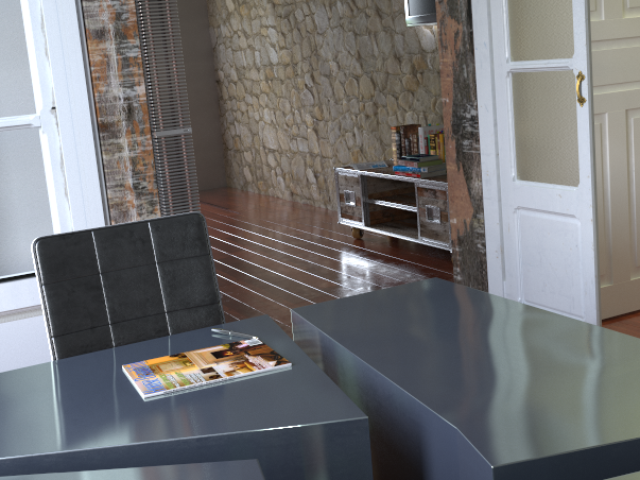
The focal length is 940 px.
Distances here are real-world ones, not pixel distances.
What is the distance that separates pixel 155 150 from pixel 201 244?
0.60m

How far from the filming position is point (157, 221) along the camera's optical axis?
7.60ft

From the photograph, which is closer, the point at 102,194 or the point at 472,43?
the point at 102,194

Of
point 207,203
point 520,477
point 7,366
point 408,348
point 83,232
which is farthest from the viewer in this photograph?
point 207,203

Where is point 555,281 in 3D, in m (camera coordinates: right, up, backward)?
(0.88, -0.16, -3.53)

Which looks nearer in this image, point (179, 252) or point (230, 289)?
point (179, 252)

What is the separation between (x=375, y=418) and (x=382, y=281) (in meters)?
3.39

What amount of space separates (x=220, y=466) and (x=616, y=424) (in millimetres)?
628

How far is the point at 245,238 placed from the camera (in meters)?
6.94

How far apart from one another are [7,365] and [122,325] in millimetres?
684

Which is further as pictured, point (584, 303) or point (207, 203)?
point (207, 203)

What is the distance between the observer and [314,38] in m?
7.63

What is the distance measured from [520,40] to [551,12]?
7.8 inches

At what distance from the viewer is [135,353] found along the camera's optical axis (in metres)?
2.10

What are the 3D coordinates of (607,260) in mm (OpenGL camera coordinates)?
(1269, -91, -4158)

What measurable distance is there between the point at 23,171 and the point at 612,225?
8.22ft

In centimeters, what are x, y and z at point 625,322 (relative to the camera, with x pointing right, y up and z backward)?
(135, -36, -416)

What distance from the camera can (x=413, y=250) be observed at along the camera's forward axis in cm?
602

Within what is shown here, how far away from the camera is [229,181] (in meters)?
9.88

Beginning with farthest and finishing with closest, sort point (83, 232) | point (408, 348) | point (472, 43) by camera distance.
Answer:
point (472, 43) → point (83, 232) → point (408, 348)

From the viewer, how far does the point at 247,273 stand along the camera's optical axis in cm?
579

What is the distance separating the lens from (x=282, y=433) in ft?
5.28

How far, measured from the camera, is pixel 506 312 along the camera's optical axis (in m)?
2.15
